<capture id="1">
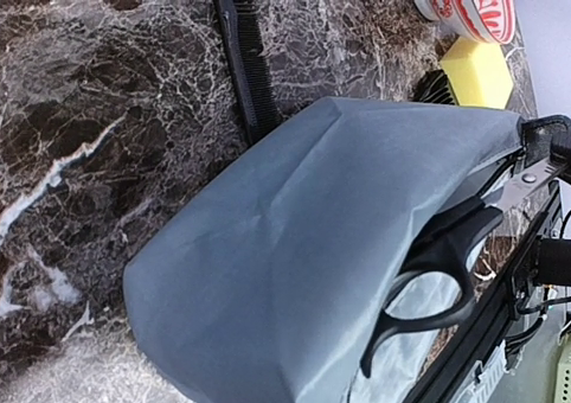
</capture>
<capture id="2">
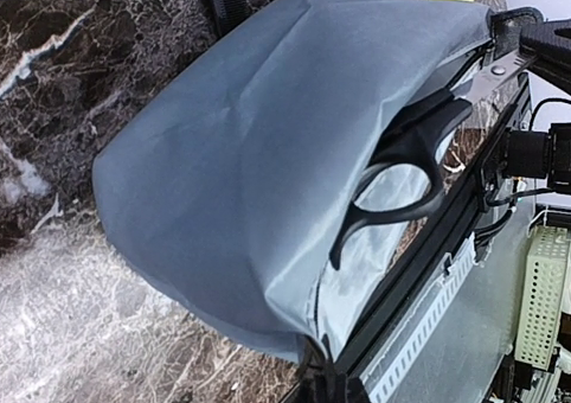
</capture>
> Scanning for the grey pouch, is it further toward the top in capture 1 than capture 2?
No.
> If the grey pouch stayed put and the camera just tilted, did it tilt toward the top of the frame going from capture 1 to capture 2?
No.
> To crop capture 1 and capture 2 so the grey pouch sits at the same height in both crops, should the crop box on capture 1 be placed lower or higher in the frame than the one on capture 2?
Lower.
